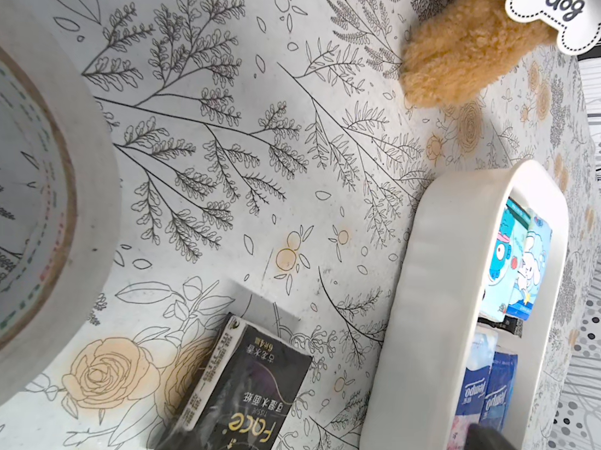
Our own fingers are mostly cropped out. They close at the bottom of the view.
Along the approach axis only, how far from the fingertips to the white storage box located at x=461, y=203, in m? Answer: 0.155m
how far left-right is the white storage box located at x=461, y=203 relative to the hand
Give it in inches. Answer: right: 3.3in
